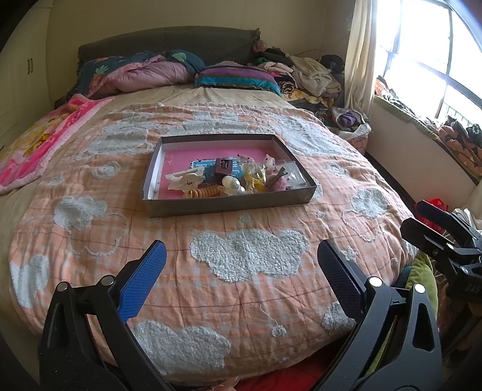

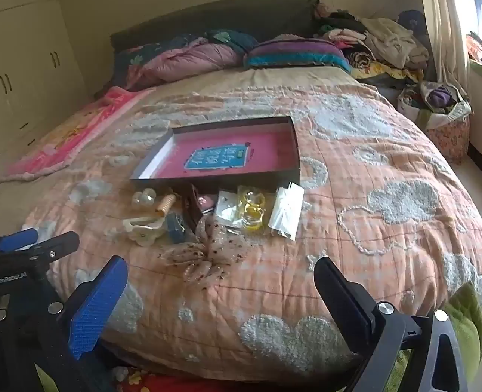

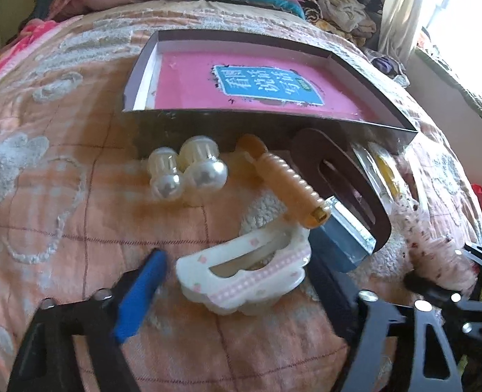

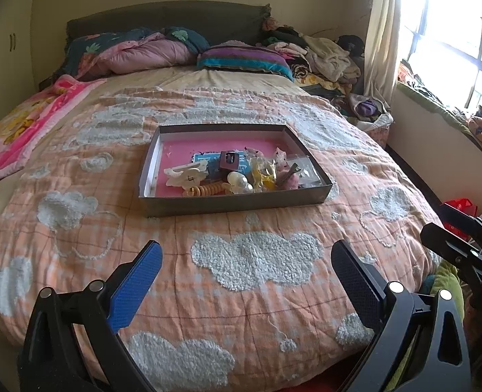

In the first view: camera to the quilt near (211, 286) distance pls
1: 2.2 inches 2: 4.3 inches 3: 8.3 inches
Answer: 3: 8.3 inches
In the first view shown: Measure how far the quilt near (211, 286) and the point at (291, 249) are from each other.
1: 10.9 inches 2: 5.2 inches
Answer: 2: 5.2 inches
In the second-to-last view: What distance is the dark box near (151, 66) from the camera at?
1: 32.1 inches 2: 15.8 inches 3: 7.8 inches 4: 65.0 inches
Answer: 3: 7.8 inches
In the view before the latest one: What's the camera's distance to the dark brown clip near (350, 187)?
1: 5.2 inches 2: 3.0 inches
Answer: 1: 5.2 inches
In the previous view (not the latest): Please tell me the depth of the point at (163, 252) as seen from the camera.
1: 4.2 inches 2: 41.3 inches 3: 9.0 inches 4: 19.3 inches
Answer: 1: 4.2 inches
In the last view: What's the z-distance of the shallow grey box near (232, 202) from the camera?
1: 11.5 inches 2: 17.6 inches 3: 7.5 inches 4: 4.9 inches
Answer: 1: 11.5 inches
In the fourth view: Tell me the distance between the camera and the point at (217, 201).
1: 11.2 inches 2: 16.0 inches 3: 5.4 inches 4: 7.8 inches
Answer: 1: 11.2 inches
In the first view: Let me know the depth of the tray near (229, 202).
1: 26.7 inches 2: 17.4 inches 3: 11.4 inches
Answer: 3: 11.4 inches
